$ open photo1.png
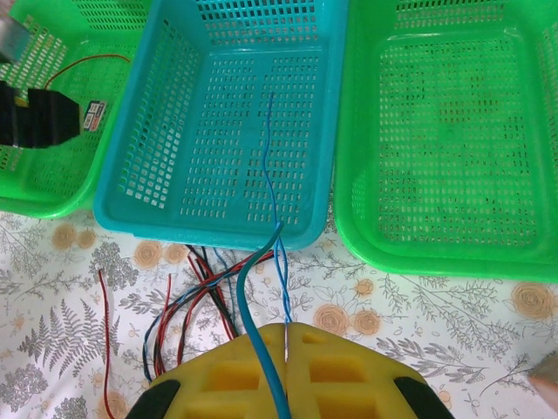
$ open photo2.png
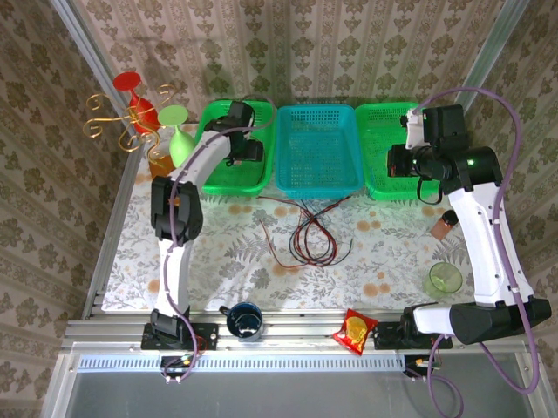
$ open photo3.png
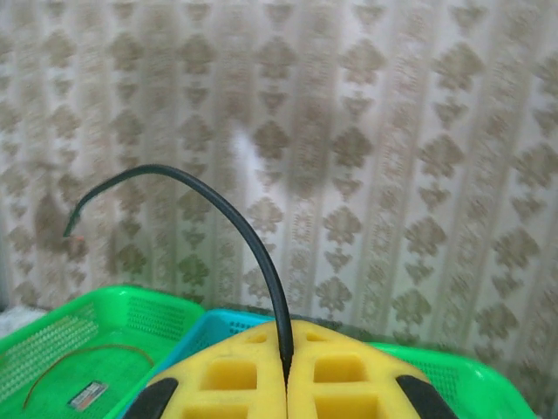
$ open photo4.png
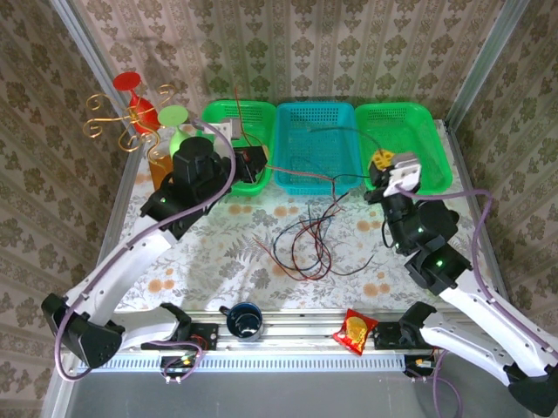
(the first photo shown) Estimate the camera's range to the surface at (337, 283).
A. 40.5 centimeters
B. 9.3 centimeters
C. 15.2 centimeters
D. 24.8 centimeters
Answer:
A
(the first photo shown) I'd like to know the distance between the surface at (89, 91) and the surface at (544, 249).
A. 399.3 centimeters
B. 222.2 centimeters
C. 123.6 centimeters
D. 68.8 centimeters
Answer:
D
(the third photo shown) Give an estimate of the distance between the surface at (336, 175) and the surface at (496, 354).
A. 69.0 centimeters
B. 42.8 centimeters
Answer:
B
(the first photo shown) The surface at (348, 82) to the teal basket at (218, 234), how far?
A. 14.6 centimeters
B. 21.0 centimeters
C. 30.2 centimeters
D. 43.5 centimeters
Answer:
B
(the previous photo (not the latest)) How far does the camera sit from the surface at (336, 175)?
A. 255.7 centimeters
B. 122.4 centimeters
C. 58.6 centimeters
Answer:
C
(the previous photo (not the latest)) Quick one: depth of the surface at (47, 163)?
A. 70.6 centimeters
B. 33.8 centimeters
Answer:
A
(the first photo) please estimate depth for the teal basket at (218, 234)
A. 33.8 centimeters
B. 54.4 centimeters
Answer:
A
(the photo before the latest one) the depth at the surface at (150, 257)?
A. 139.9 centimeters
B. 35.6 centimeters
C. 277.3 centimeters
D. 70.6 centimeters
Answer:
D
